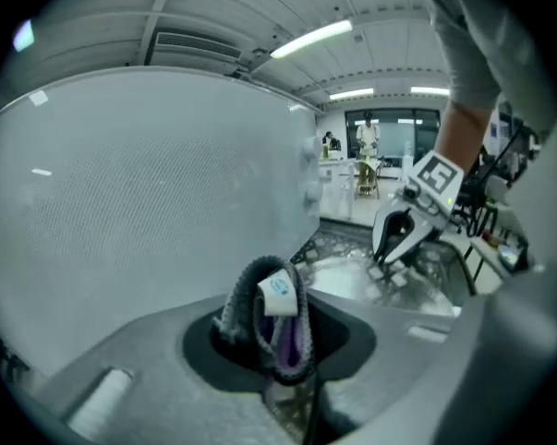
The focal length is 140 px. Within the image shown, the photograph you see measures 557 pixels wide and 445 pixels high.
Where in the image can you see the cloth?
(263, 307)

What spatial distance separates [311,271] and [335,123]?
576.2 centimetres

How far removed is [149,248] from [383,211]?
31.5 cm

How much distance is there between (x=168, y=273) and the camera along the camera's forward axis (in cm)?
9.3

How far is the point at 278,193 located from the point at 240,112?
0.349ft

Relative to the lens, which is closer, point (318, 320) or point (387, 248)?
point (318, 320)

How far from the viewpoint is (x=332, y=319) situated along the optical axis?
0.066m

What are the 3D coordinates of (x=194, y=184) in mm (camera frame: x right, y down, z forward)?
(-68, -31, 101)

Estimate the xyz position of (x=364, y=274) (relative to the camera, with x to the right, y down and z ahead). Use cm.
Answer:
(14.4, 8.7, 20.5)

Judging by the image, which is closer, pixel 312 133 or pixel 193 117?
pixel 193 117

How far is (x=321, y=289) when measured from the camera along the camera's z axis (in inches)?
7.78

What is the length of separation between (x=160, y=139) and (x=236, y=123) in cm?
7.3

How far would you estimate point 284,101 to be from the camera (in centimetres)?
15.6

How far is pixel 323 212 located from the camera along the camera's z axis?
203.4 centimetres

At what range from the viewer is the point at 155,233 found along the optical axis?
0.270ft

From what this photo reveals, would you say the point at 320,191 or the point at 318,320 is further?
the point at 320,191

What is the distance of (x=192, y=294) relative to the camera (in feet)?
0.368

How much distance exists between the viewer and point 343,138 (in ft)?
14.315
